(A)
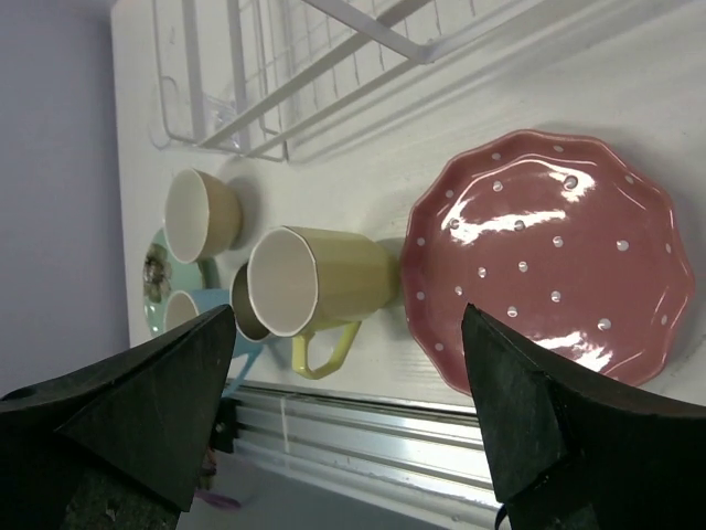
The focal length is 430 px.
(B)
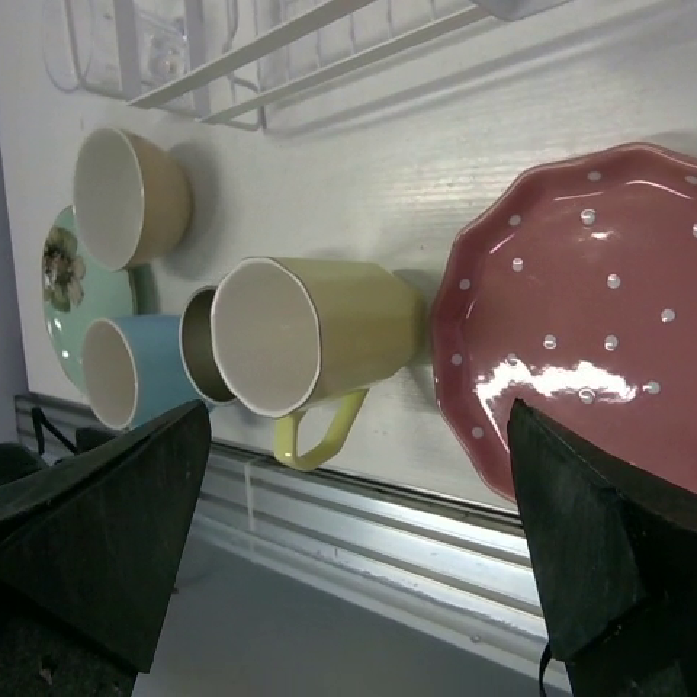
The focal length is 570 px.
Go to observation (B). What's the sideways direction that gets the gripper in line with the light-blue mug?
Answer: Left
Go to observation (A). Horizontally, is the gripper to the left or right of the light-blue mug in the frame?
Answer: Right
